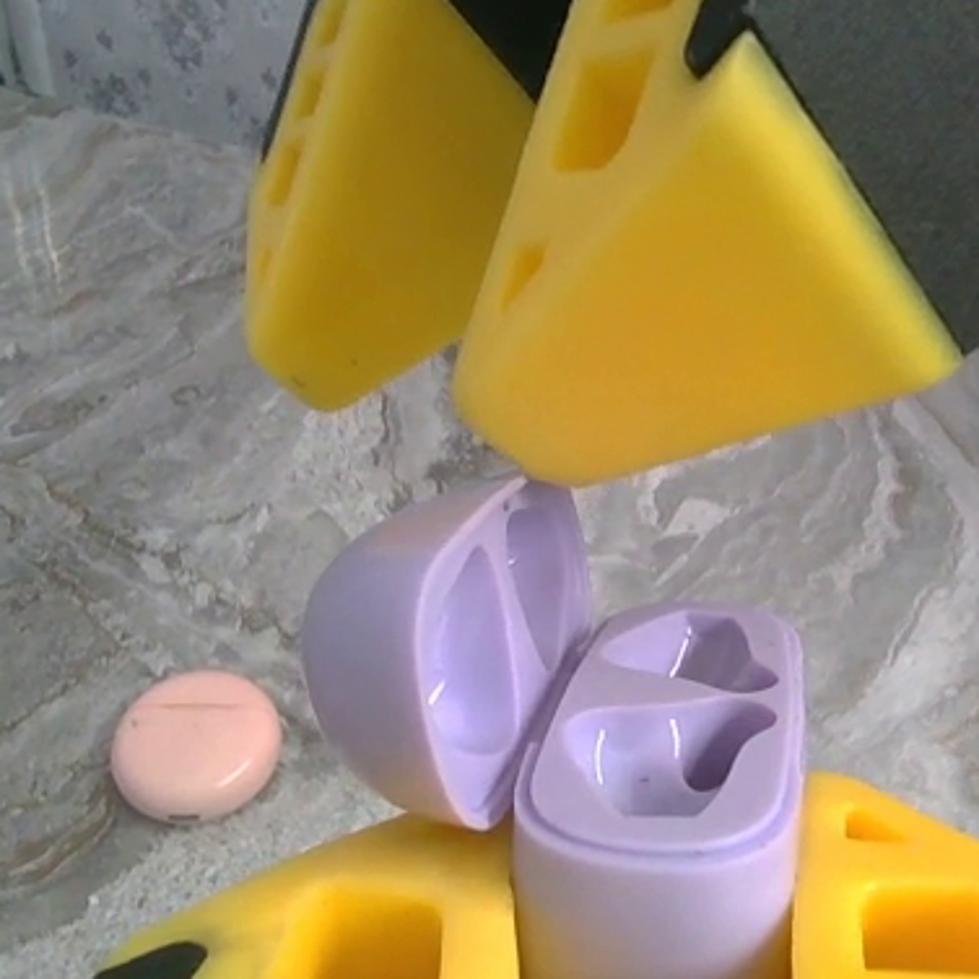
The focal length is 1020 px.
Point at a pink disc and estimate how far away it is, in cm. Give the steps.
Location: (196, 746)
Edges: (110, 745), (281, 745)
Size in the image = 281 - 110 = 171 px
Real size ≈ 5.0 cm
Distance = focal length · real size / size in the image = 1020 · 5.0 / 171 = 29.8 cm
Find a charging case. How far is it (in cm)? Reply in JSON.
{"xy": [655, 837], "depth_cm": 6.5}
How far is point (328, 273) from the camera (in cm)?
13.7
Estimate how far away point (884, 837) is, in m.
0.078
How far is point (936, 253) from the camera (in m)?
0.082
